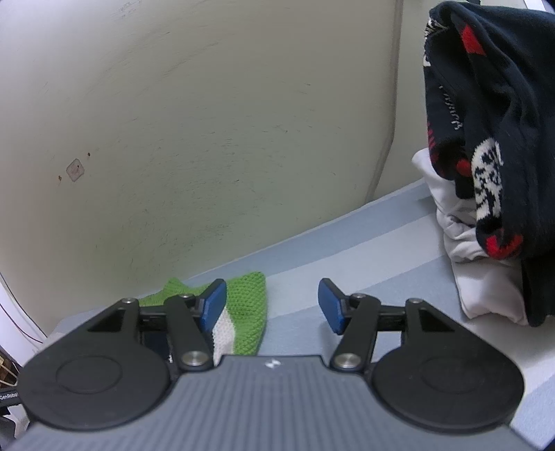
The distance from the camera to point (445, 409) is 1.5 inches.
